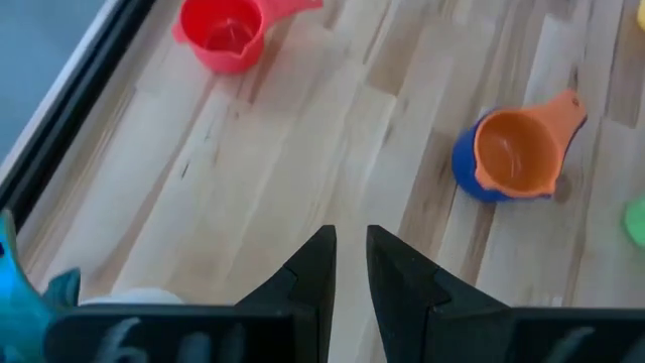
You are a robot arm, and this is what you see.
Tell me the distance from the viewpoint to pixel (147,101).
32 cm

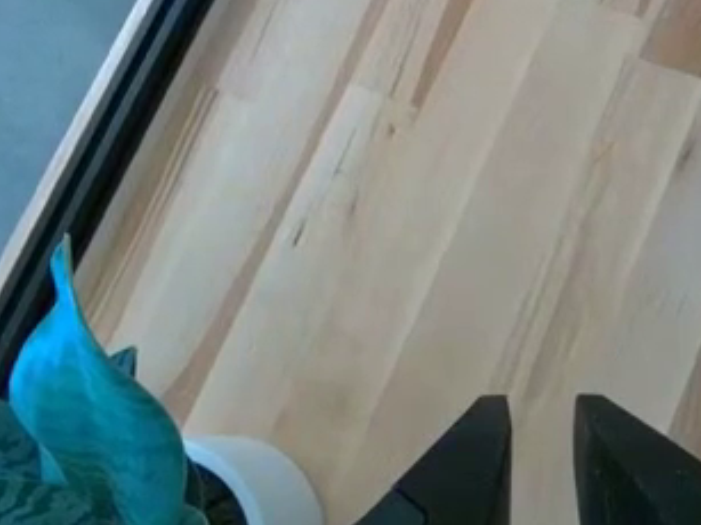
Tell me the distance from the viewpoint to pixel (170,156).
44 cm

